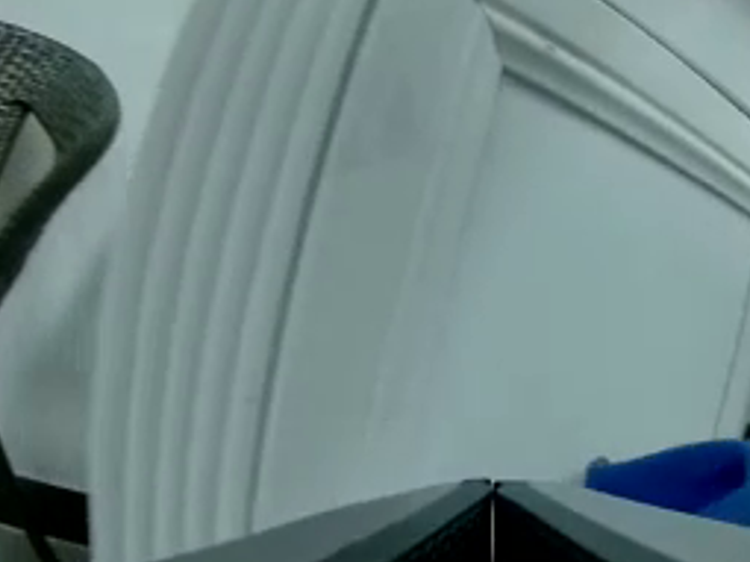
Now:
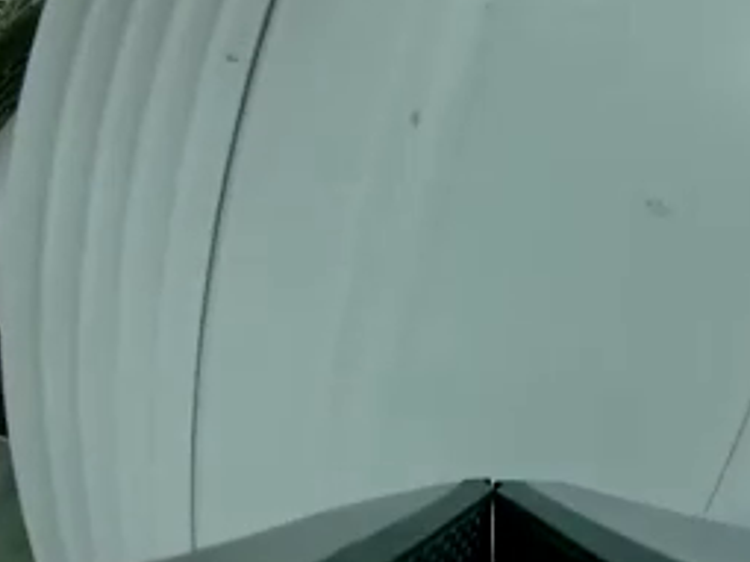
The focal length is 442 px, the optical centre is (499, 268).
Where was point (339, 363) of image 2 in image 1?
out of view
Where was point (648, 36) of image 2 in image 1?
[571, 301]
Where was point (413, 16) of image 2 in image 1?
[380, 345]
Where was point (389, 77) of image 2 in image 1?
[366, 392]
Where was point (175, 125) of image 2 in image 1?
[215, 441]
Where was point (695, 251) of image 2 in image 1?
[615, 447]
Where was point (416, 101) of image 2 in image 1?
[386, 404]
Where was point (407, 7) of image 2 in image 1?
[376, 339]
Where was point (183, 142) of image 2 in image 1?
[223, 452]
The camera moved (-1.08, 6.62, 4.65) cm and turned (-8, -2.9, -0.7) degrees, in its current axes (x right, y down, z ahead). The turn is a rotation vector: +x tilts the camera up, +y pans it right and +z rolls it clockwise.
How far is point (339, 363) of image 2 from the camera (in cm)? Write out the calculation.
Same point in image 1: out of view, so can't triangulate
Depth ≈ 11.2 cm
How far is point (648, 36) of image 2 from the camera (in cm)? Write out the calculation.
Same point in image 1: (571, 301)
Lens distortion: too large to triangulate
Depth ≈ 13.5 cm
